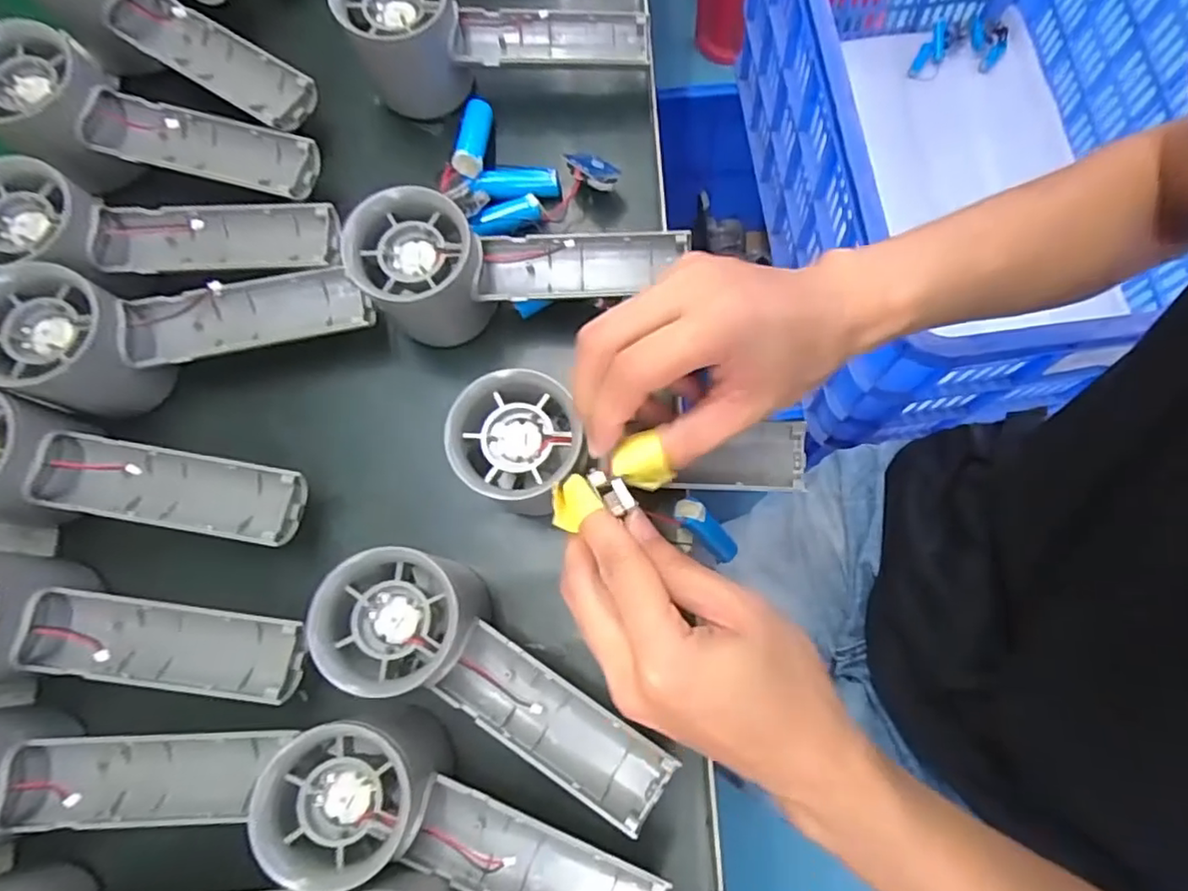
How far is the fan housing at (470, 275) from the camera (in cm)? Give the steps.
Opposite edges: (340, 229), (650, 284)
Real size ~ 15.6 cm
Apparent size = sqrt((650 - 340)**2 + (284 - 229)**2) = 315 px
Focal length ~ 630 px
Distance = focal length * real size / apparent size = 630 * 15.6 / 315 = 31.2 cm
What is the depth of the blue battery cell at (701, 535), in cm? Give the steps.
Opposite edges: (678, 501), (731, 560)
Real size ~ 4.0 cm
Apparent size = sqrt((731 - 678)**2 + (560 - 501)**2) = 79 px
Distance = focal length * real size / apparent size = 630 * 4.0 / 79 = 31.9 cm
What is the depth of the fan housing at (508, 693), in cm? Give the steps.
Opposite edges: (318, 587), (676, 768)
Real size ~ 17.7 cm
Apparent size = sqrt((676 - 318)**2 + (768 - 587)**2) = 401 px
Distance = focal length * real size / apparent size = 630 * 17.7 / 401 = 27.8 cm
